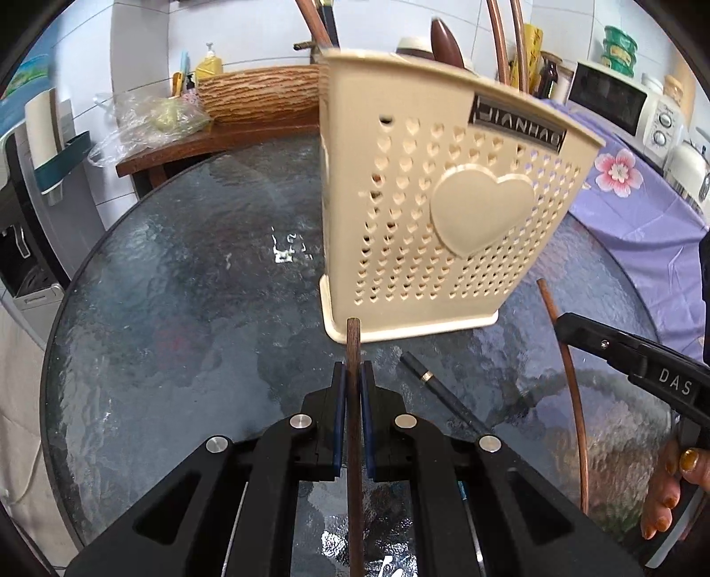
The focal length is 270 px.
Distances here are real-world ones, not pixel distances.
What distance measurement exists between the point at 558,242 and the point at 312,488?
1.312ft

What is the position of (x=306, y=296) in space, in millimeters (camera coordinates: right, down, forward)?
(-35, -1, 197)

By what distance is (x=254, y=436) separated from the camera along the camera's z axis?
129 mm

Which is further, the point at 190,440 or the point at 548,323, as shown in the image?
the point at 548,323

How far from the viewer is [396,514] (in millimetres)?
106

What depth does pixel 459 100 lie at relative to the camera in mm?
67

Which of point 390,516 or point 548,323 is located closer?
point 390,516

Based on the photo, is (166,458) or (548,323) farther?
(548,323)

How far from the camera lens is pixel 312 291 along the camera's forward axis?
201 mm

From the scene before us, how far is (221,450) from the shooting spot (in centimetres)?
6.2

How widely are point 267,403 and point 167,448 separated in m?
0.072

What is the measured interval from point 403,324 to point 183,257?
20.3cm

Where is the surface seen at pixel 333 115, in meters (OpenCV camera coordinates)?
(-0.007, -0.056, 0.070)

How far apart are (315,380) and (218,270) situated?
0.127 m

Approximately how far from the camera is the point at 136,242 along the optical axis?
0.742 feet

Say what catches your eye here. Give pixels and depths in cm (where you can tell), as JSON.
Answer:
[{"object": "round glass table", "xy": [177, 288]}, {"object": "microwave", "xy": [621, 101]}, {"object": "wicker basket", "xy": [258, 92], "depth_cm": 44.5}, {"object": "beige heart-patterned utensil holder", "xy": [444, 213], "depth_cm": 10.4}, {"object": "purple flowered cloth", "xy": [621, 177]}, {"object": "dark brown chopstick", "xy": [353, 341], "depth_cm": 12.7}]

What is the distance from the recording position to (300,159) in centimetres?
37.6

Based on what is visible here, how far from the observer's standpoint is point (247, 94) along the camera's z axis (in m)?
0.442
